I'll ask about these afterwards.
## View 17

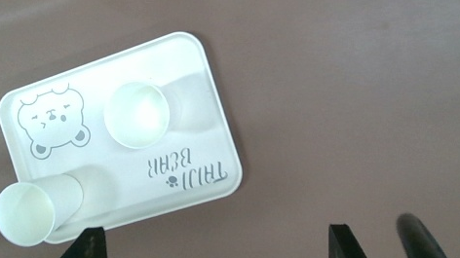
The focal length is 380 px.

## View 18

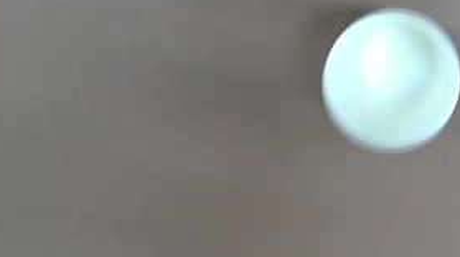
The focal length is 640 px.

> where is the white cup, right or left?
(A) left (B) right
B
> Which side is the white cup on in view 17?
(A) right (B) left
B
